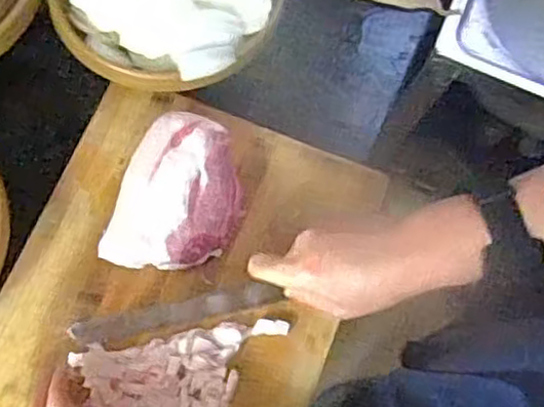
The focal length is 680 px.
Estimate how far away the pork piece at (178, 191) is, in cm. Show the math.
Opposite edges: (169, 110), (169, 271)
Real size ~ 14.5 cm
Apparent size = 271 - 110 = 161 px
Distance = focal length * real size / apparent size = 680 * 14.5 / 161 = 61.2 cm
